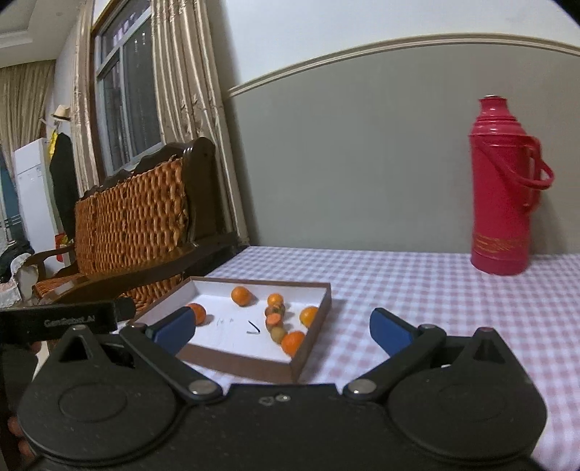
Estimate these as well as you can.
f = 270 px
Seen from the camera, the tall red thermos at pixel x=504, y=185 lies at a depth of thirty-eight centimetres.
The z-distance from the camera to the white floor at pixel x=230, y=331 is forty-five centimetres.
Depth-wise, of point x=97, y=292 and point x=221, y=70, the nearer is point x=97, y=292.
Point x=463, y=231 and point x=93, y=95 differ in depth, and the closer of them is point x=463, y=231.
Looking through the camera, point x=459, y=269 is about fifty centimetres away.
The distance between the lens and point x=369, y=68 is fifty-seven centimetres.
